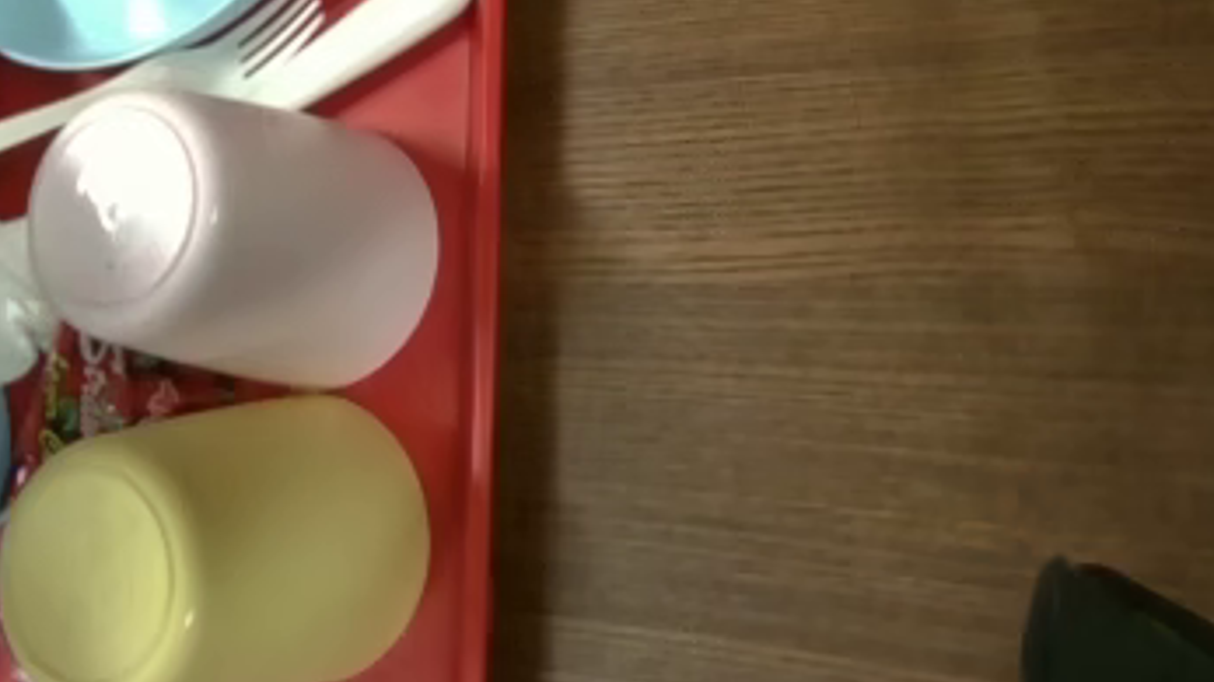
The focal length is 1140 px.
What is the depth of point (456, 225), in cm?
30.5
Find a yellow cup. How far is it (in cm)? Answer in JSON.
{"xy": [215, 536], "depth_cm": 23.0}
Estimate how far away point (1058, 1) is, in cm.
25.7
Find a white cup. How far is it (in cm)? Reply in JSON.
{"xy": [229, 215], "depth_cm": 23.7}
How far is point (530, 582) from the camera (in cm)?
28.4
